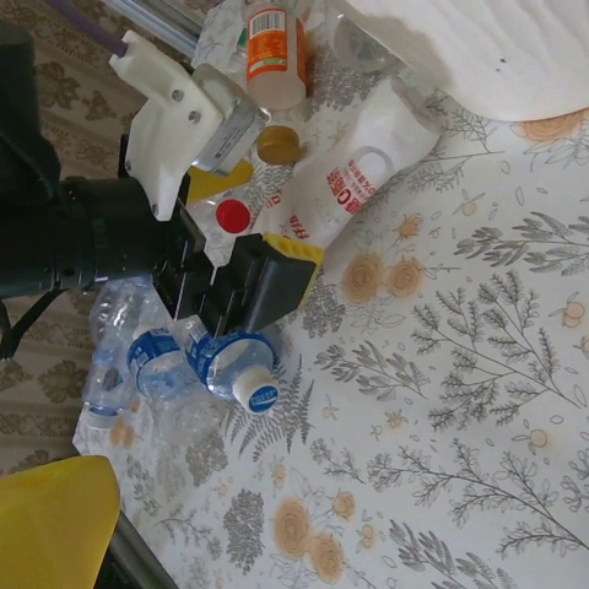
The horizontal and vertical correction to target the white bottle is 0.0 cm to the left and 0.2 cm up.
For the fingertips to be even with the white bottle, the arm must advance 27.8 cm.
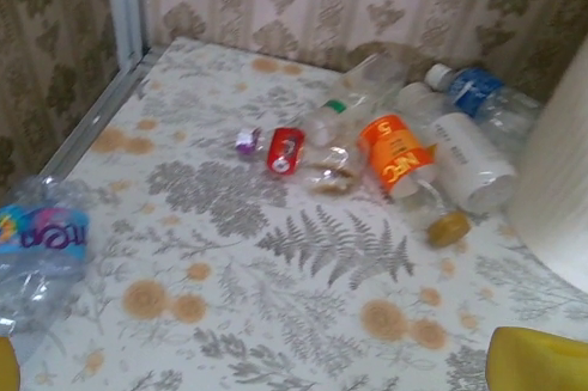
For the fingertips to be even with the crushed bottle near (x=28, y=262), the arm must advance 25.3 cm.
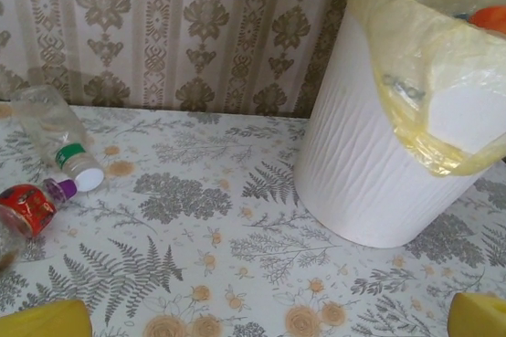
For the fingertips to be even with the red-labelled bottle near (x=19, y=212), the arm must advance 23.3 cm.
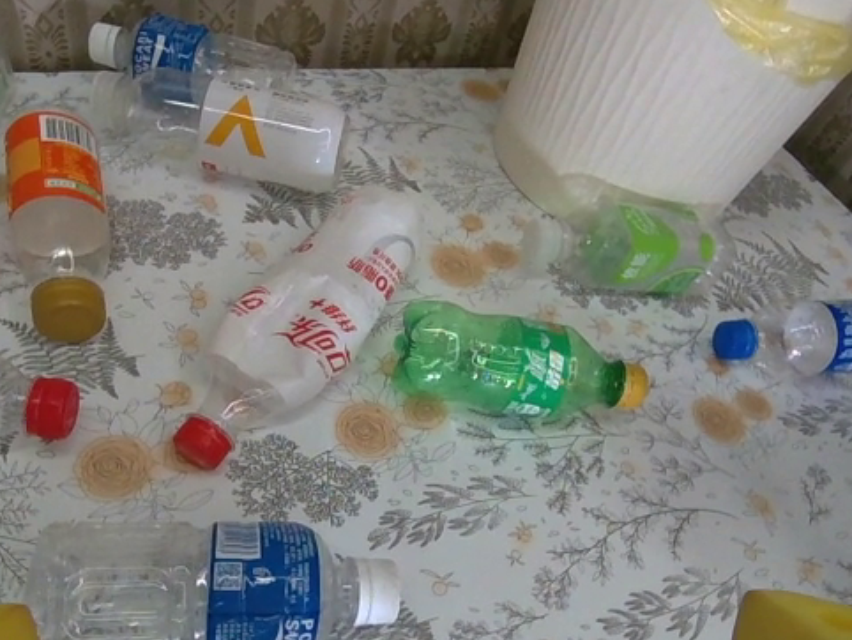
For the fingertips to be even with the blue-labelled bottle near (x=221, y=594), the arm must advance 14.8 cm.
